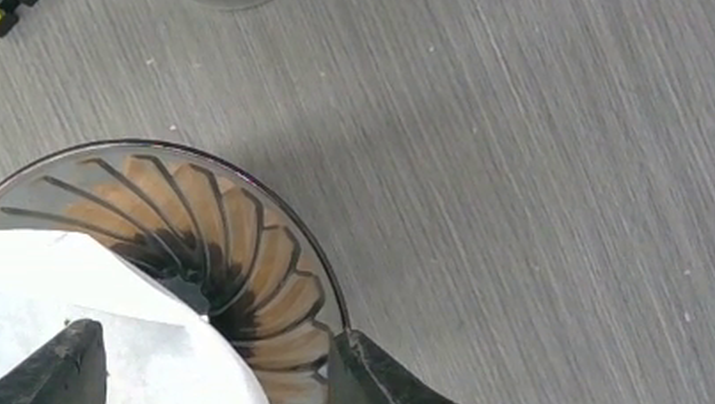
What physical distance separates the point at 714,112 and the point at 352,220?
0.582 ft

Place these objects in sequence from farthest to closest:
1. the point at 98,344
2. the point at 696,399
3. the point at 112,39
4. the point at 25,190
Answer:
the point at 696,399, the point at 112,39, the point at 25,190, the point at 98,344

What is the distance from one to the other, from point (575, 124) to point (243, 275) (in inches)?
9.56

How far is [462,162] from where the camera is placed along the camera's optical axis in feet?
1.277

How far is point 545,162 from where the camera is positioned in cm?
39.2

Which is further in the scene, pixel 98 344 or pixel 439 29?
pixel 439 29

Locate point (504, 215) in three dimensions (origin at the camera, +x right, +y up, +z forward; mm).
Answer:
(70, -7, 391)

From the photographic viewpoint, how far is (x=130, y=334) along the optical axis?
14.7 cm

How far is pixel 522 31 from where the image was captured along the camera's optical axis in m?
0.390

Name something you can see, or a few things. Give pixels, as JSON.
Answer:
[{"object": "smoky ribbed glass dripper", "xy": [233, 261]}, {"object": "white paper coffee filter", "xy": [0, 365]}]

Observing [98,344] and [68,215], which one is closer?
[98,344]

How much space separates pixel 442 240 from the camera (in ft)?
1.278

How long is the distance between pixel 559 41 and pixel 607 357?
155 mm

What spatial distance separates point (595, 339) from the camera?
396 mm

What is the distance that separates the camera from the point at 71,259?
14.4 centimetres

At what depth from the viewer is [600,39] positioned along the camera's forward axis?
39.2 centimetres

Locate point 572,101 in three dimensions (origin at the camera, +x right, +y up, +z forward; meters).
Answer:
(0.100, 0.047, 0.392)
